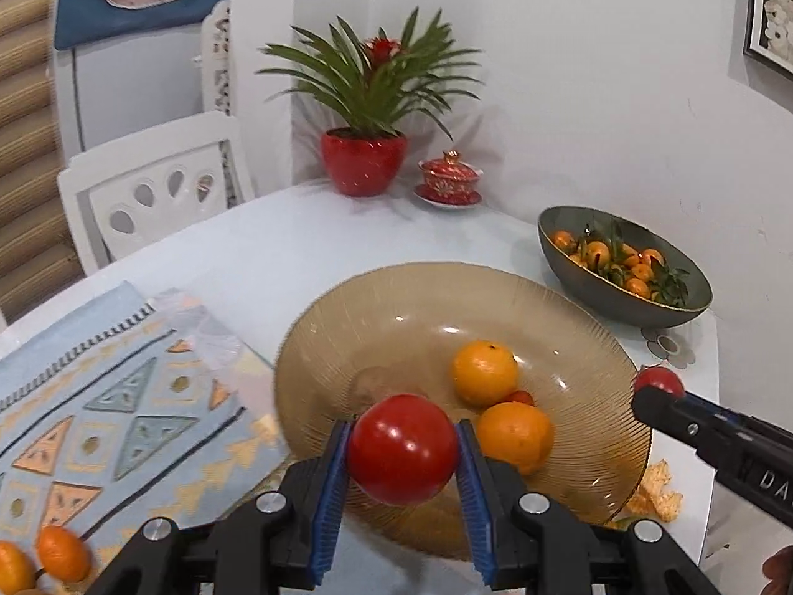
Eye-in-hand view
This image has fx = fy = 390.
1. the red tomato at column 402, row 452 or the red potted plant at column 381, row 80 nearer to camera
The red tomato
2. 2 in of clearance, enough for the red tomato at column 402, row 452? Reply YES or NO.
YES
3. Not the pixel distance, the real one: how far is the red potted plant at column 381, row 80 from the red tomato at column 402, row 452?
610 mm
